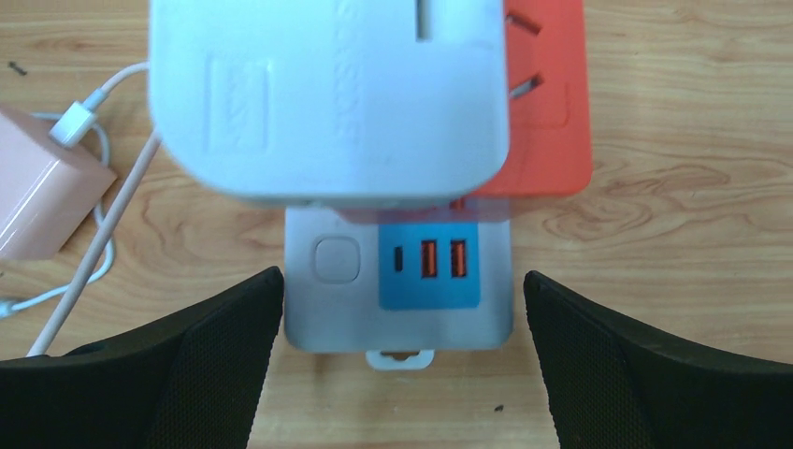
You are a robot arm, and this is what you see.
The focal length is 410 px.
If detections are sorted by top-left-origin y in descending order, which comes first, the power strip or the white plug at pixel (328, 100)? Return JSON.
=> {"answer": "the power strip"}
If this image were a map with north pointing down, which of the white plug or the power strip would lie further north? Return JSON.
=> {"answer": "the power strip"}
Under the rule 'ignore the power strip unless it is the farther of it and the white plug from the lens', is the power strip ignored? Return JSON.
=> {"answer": "no"}
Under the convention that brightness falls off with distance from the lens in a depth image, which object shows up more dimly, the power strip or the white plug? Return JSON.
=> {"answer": "the power strip"}
